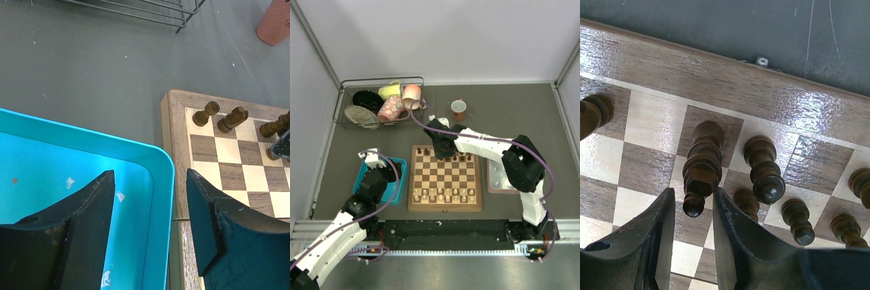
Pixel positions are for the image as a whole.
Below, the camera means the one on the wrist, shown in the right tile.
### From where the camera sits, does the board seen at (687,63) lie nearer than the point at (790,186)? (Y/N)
Y

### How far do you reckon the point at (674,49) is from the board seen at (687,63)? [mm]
around 9mm

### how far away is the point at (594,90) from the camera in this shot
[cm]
around 14.0cm

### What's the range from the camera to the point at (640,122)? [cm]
around 14.6cm

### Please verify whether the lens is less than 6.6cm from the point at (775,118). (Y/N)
N

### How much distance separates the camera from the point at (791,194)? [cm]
around 16.1cm

